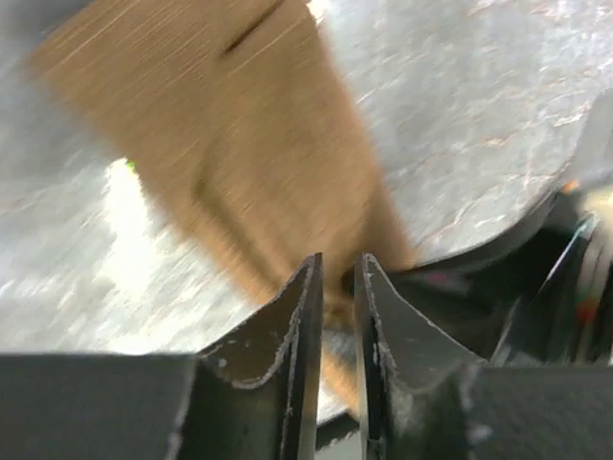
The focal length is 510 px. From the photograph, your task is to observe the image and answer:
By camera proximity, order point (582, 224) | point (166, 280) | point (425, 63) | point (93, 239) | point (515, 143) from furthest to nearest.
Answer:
point (515, 143), point (425, 63), point (166, 280), point (93, 239), point (582, 224)

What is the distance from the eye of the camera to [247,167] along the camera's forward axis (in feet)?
0.637

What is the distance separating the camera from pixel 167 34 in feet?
0.536

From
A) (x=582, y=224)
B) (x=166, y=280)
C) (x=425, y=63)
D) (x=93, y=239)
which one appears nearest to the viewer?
(x=582, y=224)

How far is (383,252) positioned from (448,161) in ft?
0.225

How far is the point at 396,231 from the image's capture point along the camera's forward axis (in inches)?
10.20

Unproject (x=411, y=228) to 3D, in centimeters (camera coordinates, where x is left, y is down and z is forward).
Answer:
(-5.9, -0.1, 28.4)

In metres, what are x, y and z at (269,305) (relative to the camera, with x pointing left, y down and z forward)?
(0.007, 0.015, 0.105)

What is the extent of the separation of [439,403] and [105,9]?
0.514 ft

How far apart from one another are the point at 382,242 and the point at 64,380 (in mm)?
222

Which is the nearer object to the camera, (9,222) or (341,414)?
(9,222)

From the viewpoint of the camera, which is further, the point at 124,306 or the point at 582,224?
the point at 124,306

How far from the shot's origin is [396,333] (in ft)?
0.293

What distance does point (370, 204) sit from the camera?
235mm

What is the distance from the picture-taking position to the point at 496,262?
18.6 centimetres

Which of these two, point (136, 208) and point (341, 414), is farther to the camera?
point (341, 414)

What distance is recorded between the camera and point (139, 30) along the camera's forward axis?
0.160 meters

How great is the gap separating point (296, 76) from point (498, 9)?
0.131 meters

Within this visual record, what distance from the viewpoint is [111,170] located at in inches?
7.06

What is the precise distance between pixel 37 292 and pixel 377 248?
144 millimetres

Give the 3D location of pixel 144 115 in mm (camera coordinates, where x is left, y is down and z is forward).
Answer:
(54, -38, 172)

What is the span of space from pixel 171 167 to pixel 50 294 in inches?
2.40

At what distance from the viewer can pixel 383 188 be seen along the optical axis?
248mm
